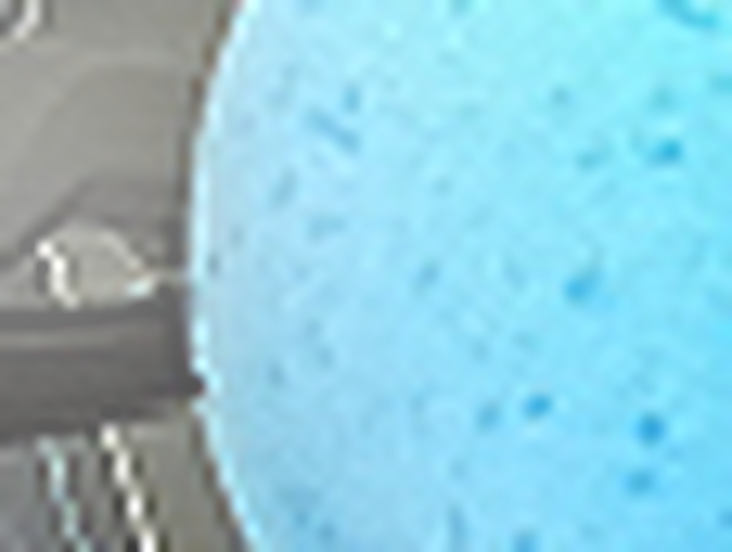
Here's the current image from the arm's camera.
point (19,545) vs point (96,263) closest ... point (96,263)
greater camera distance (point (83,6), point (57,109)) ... point (83,6)
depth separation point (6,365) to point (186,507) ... 34 centimeters
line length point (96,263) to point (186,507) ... 14 centimeters
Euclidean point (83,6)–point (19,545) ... 60 centimeters
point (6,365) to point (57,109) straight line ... 5 centimeters
